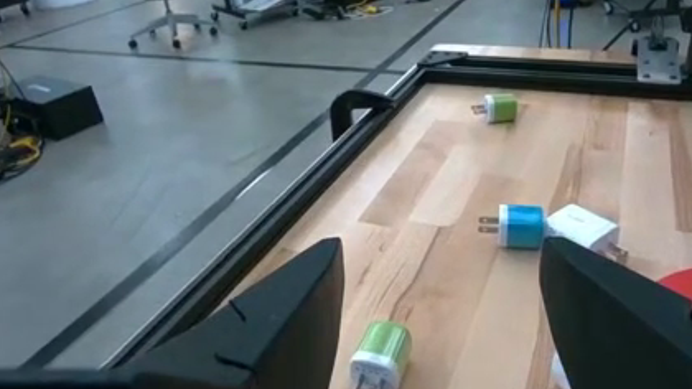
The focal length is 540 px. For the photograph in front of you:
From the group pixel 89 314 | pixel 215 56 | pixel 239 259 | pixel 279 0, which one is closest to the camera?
pixel 239 259

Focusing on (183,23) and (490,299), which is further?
(183,23)

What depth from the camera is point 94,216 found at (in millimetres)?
2195

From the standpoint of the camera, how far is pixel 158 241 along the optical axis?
1990 millimetres

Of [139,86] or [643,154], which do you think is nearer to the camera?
[643,154]

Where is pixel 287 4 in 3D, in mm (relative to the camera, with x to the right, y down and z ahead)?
(-483, -1594, 4433)

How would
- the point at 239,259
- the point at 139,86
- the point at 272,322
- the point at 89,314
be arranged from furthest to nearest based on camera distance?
the point at 139,86, the point at 89,314, the point at 239,259, the point at 272,322

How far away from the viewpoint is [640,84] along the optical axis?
62.5cm

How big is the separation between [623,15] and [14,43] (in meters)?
4.780

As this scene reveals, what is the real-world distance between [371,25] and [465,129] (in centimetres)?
357.8

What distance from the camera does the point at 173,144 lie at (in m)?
2.670

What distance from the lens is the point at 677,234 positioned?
0.412m

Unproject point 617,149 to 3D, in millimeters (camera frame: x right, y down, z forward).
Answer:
(287, -48, 537)

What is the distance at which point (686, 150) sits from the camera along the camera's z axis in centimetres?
51.5

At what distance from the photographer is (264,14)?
14.778ft

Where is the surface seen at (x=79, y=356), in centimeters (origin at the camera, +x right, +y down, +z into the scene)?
(-72.8, 44.5, 156.5)

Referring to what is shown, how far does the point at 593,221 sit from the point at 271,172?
6.556ft

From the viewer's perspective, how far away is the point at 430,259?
0.431 metres

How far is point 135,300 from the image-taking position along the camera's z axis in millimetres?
1734

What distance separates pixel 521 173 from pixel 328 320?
1.533ft

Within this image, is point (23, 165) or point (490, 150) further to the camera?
point (23, 165)

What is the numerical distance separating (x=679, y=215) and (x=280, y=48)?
3569mm

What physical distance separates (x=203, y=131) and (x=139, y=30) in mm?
2162
